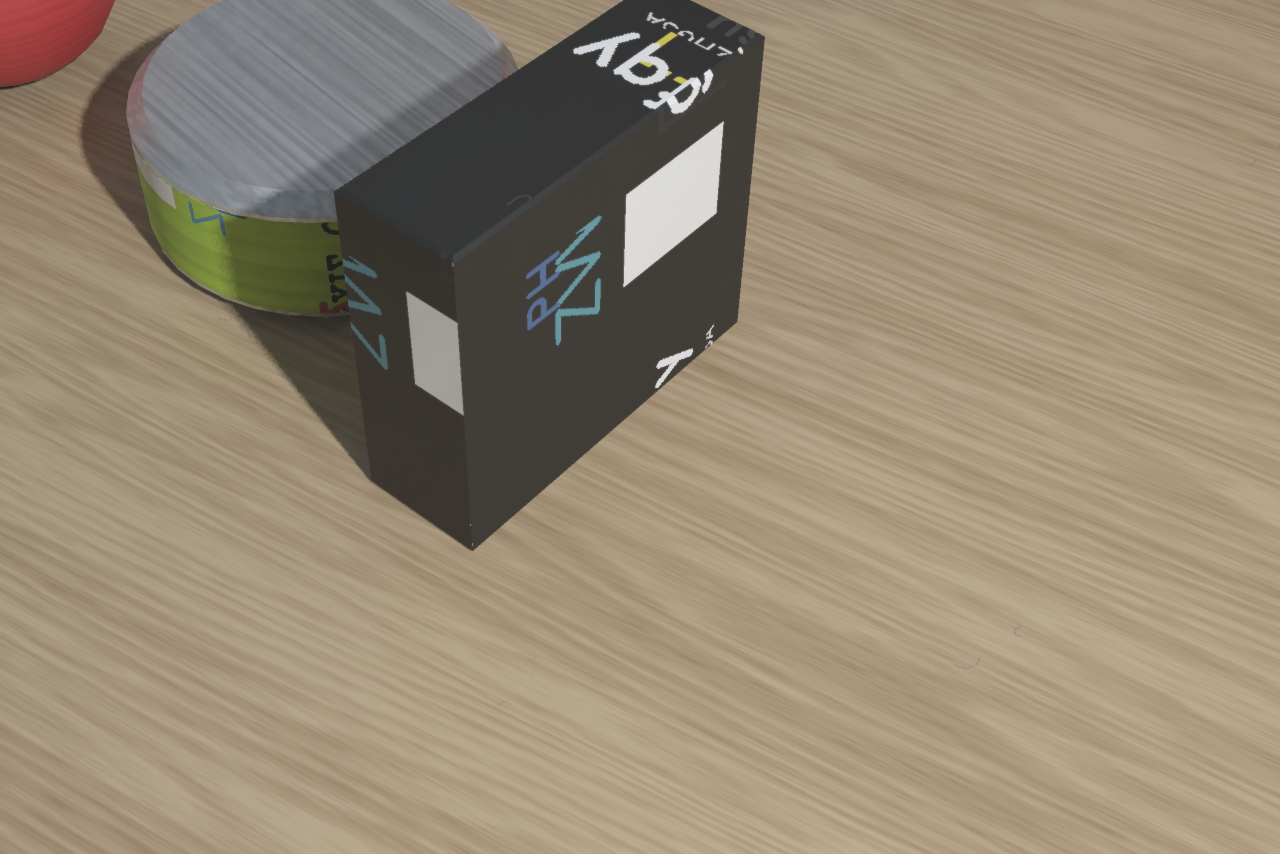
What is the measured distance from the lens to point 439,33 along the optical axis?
15.10 inches

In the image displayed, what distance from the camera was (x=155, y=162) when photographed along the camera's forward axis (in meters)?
0.355

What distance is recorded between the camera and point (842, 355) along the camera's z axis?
368mm

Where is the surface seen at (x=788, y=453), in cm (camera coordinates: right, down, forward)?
(3.0, 0.5, 34.8)

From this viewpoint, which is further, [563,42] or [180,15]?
[180,15]

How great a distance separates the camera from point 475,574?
1.066 feet

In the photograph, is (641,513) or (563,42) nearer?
(563,42)

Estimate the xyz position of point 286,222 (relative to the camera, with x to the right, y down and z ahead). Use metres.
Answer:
(-0.071, -0.041, 0.346)

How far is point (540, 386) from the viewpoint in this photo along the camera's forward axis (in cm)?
31.7

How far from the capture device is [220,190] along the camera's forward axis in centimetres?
34.8

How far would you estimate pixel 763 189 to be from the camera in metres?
0.405

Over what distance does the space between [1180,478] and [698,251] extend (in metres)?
0.107

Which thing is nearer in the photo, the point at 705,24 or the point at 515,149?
the point at 515,149

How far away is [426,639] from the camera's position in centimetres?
31.4

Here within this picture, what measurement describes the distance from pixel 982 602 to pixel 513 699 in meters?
0.090

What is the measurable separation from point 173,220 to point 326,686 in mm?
113

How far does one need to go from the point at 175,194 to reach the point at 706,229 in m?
0.110
